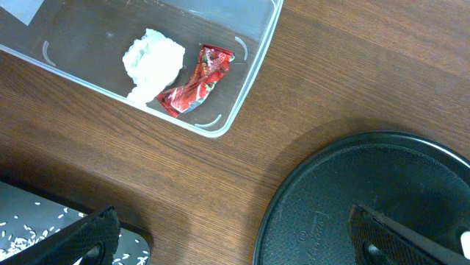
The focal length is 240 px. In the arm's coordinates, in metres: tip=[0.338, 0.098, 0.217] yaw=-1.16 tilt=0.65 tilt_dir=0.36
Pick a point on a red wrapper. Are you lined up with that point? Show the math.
Red wrapper: pixel (180, 99)
Spot straight below the gripper: (226, 191)
Error right in the image ≈ -0.061 m
Error up in the image ≈ 0.111 m
Image right, in the arm's axes = (cos(yaw), sin(yaw)) = (cos(-1.16), sin(-1.16)) = (0.399, -0.917)
Image up, in the arm's axes = (-sin(yaw), cos(yaw)) = (0.917, 0.399)
Move = error right × image right + error up × image up = -0.061 × (0.399, -0.917) + 0.111 × (0.917, 0.399) = (0.077, 0.100) m
New position = tip + move = (0.338, 0.098) + (0.077, 0.100) = (0.415, 0.198) m
Distance to move = √(0.077² + 0.100²) = 0.126 m
Lined up (within 0.02 m)? 0.126 ≥ 0.02, so no
